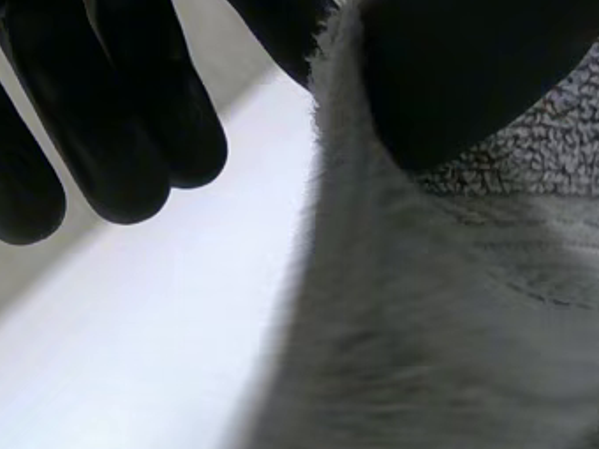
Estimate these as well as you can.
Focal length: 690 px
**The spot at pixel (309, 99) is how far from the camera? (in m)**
About 0.657 m.

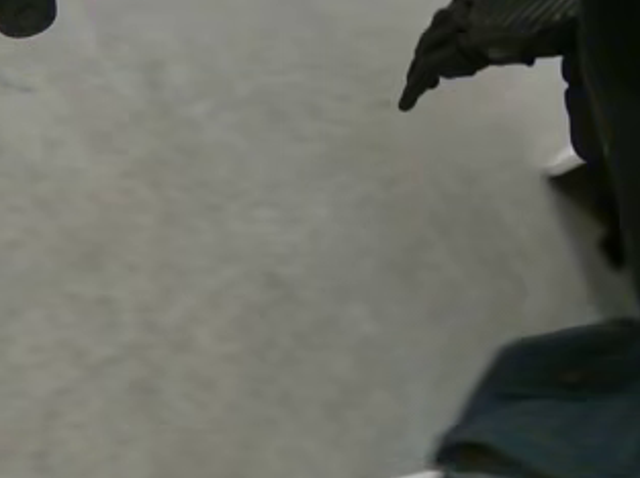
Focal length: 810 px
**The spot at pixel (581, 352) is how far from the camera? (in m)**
About 0.667 m.

